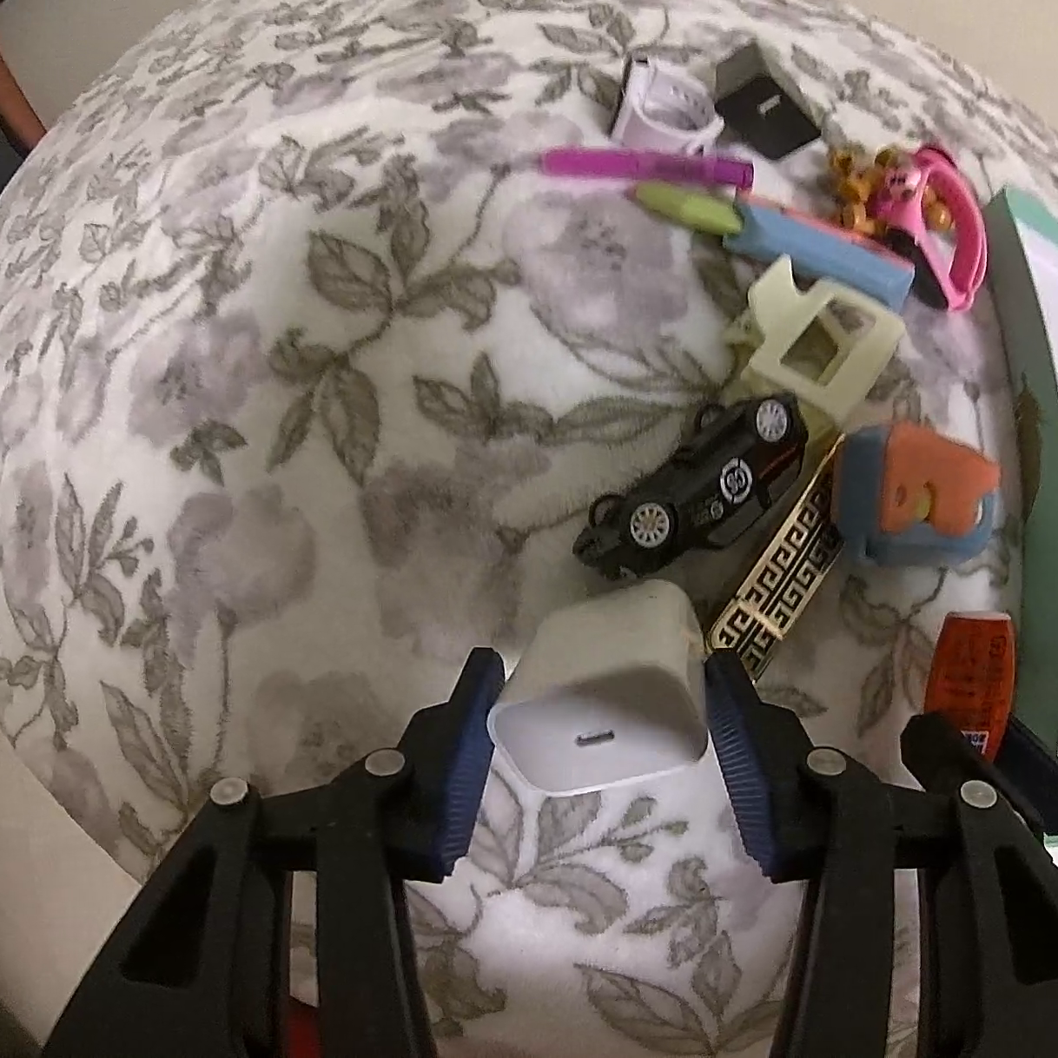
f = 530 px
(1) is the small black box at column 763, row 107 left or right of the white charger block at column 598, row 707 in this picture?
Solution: Right.
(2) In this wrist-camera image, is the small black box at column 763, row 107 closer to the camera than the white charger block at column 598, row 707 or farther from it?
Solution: Farther.
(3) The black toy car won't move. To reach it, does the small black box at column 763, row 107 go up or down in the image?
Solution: Down.
